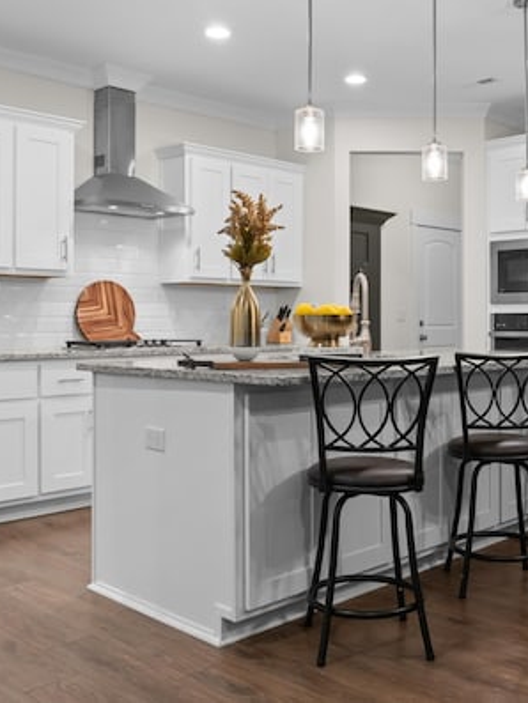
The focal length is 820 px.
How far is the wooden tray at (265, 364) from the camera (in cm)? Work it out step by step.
Endpoints: (212, 365), (307, 364)
Physical size ≈ 34.2 cm
Size in the image = √((307 - 212)² + (365 - 364)²) = 95 px
Depth = focal length · physical size / size in the image = 820 · 34.2 / 95 = 295.2 cm
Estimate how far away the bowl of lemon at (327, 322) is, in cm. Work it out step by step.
Endpoints: (293, 316), (354, 316)
Physical size ≈ 24.9 cm
Size in the image = 354 - 293 = 61 px
Depth = focal length · physical size / size in the image = 820 · 24.9 / 61 = 334.7 cm
